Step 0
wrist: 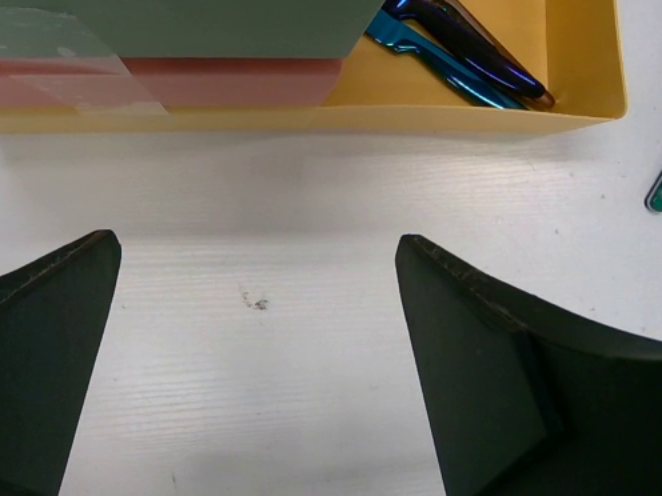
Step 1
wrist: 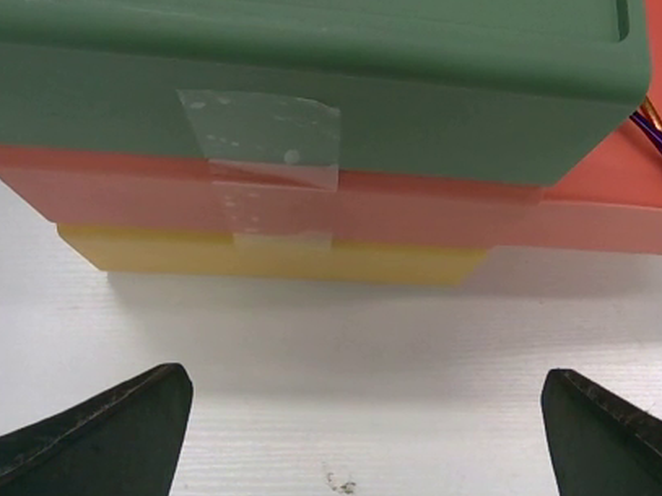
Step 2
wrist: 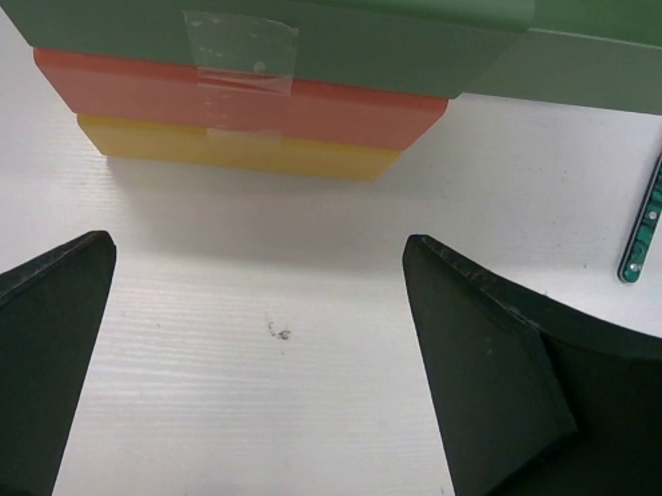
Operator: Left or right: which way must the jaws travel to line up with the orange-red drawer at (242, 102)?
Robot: Left.
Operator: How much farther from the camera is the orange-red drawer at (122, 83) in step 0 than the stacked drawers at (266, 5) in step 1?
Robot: 4.7 cm.
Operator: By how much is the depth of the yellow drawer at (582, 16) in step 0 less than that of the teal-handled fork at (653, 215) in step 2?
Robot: 8.9 cm.
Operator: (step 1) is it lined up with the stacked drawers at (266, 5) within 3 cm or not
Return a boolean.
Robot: False
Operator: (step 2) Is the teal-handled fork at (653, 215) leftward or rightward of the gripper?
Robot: Right.
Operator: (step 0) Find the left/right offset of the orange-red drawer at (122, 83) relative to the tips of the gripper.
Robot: Left: 5.4 cm.
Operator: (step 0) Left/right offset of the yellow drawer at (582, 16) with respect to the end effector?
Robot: Right: 18.5 cm.
